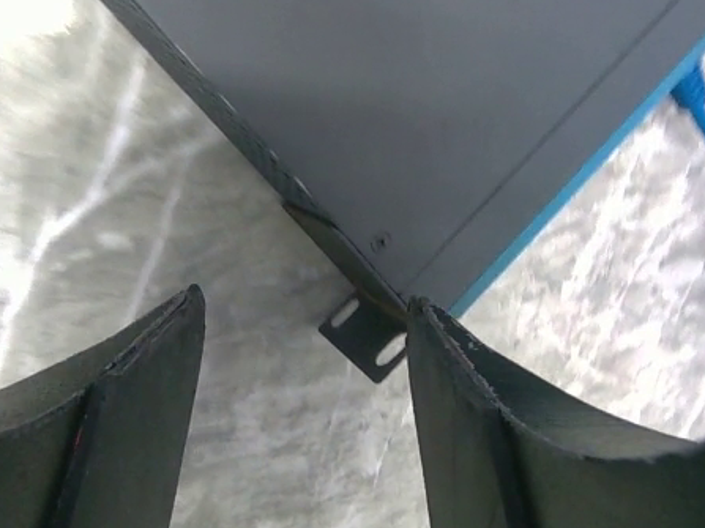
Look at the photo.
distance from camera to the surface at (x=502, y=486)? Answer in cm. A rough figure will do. about 7cm
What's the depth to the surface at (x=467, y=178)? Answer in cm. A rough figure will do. about 16cm
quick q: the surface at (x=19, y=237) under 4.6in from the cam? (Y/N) N
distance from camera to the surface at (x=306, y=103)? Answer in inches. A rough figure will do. about 5in
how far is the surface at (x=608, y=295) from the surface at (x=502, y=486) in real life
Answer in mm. about 203mm
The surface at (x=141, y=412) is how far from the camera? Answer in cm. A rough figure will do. about 10cm
